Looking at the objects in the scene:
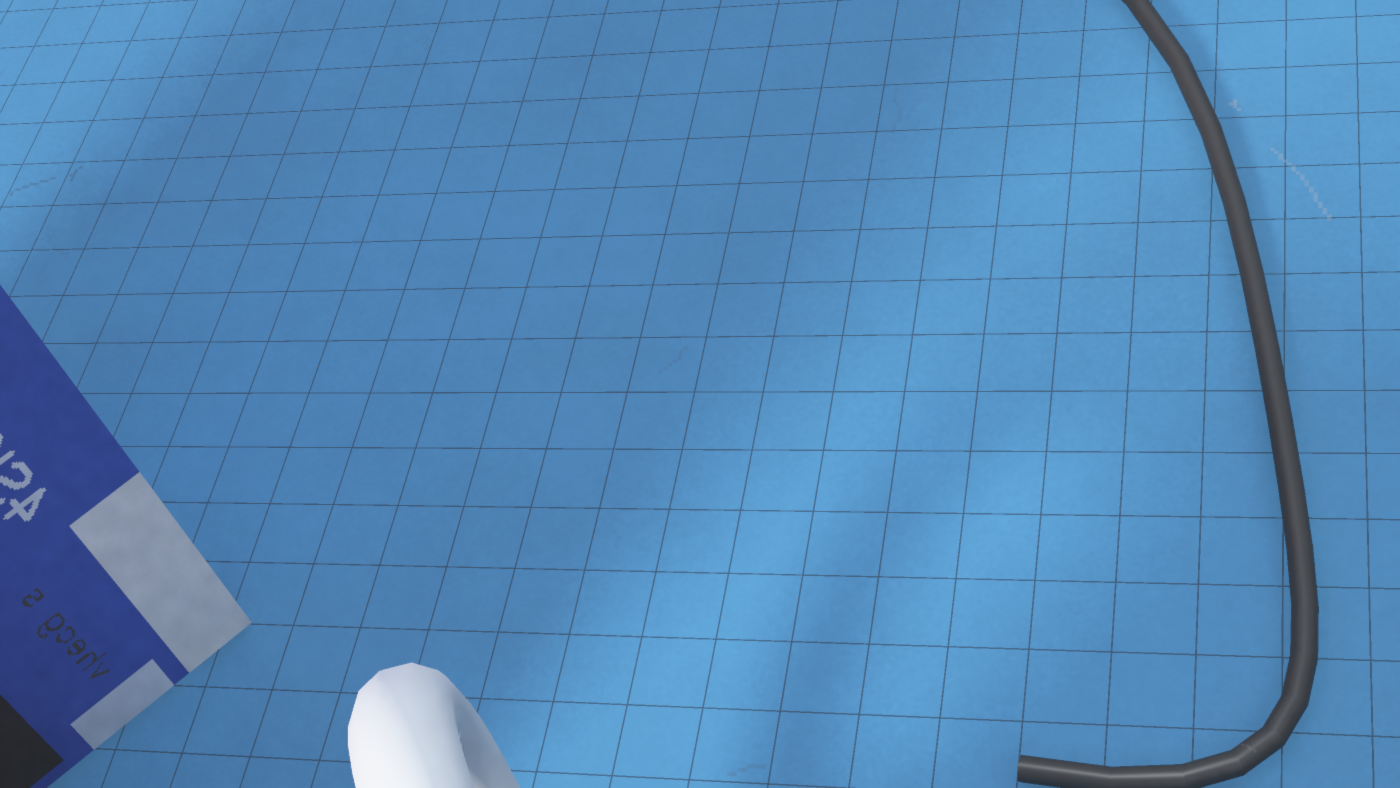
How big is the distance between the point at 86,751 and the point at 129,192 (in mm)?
106

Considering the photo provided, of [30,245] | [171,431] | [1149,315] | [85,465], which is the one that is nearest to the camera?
[85,465]

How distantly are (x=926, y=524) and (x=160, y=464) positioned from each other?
4.43 inches

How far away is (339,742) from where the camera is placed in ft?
0.859

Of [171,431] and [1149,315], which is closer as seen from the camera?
[1149,315]

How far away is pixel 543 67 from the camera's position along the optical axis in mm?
333

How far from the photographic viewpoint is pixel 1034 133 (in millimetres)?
299

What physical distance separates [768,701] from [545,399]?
0.061 meters

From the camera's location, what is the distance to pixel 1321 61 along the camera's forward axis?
29.5cm

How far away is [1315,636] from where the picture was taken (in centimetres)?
23.7

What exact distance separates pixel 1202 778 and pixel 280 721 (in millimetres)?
115

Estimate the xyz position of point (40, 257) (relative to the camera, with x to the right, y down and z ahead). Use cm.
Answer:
(-10.6, -2.2, 33.2)

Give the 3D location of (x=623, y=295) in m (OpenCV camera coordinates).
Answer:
(-0.011, -0.014, 0.298)

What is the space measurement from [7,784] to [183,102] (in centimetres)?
13.1

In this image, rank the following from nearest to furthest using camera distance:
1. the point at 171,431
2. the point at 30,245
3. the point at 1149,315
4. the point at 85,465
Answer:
the point at 85,465 → the point at 1149,315 → the point at 171,431 → the point at 30,245

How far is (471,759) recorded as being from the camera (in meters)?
0.202

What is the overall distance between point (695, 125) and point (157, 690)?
0.380 ft

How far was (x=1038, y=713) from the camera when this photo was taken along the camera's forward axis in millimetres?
242

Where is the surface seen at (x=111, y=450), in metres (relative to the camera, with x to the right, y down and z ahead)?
(-0.070, 0.007, 0.245)

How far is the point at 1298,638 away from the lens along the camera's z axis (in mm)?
237

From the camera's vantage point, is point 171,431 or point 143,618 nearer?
point 143,618

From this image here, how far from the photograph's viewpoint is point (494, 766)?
0.207m

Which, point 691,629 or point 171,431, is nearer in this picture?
point 691,629
